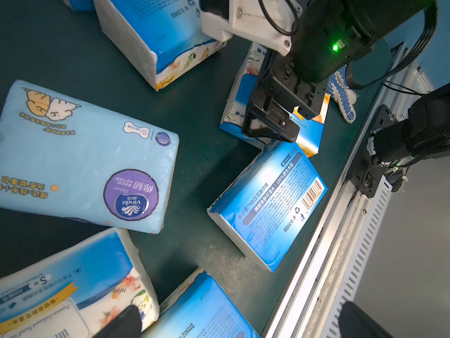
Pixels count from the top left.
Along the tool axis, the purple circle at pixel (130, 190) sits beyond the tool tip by 10.1 centimetres.
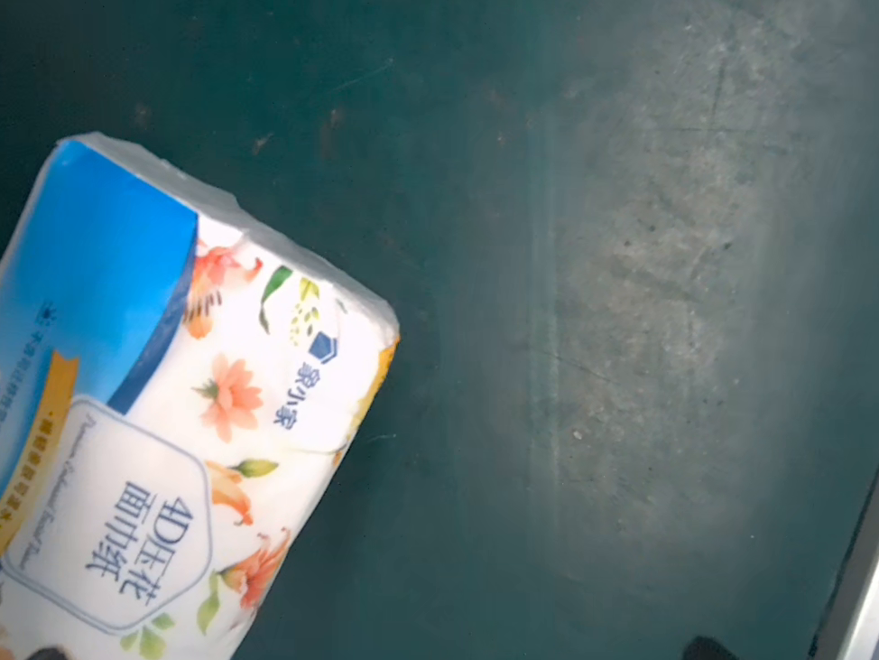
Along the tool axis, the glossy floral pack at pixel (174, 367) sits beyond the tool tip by 4.5 centimetres.
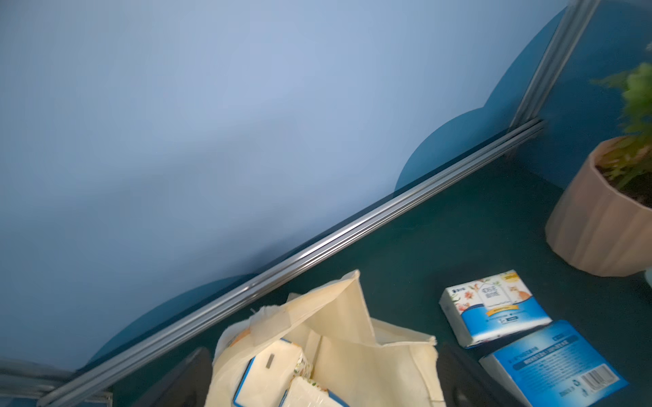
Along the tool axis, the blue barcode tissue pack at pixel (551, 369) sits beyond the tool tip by 13.5 centimetres.
